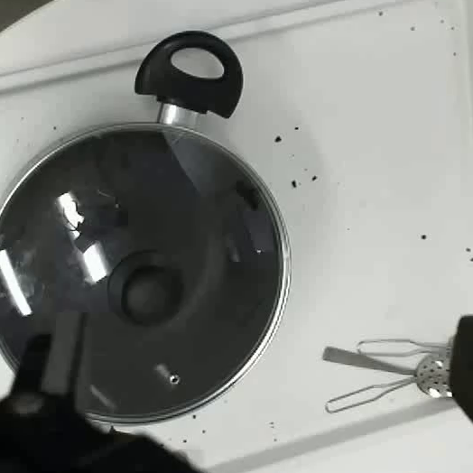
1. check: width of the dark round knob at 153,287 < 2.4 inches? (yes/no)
yes
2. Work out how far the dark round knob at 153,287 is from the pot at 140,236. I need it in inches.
2.1 inches
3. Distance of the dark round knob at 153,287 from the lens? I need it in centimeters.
52.2 centimeters
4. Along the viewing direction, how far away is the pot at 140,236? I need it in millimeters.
553 millimeters
